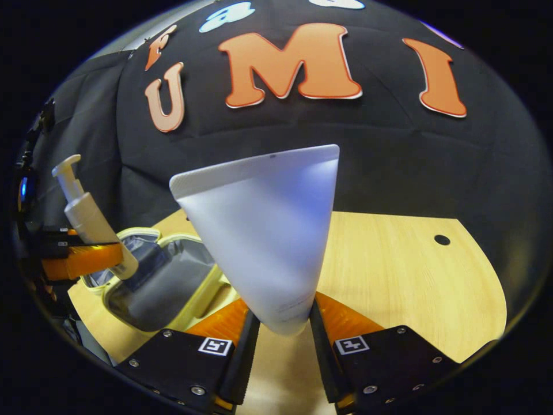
Question: Tell me the distance between the camera and point 350,138. Tell me briefly.
Answer: Estimated at 16.0 inches.

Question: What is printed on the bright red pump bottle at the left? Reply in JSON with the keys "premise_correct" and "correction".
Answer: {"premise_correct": false, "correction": "The pump bottle at the left is white, not bright red."}

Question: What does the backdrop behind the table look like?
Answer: It is a black cloth with large orange letters on it.

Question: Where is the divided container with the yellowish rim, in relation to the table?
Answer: The divided container is on top of the table, toward its left side.

Question: Between the white squeeze tube @ 262,230 and point 350,206, which is at greater depth? Answer in a sentence.
Answer: Point 350,206 is farther.

Question: Which is the more faraway one, point 295,322 or point 250,293? Tell me briefly.
Answer: Looks like point 295,322.

Question: Along the viewing direction, how far away is point 426,254? Tell me briefly.
Answer: About 12.7 inches.

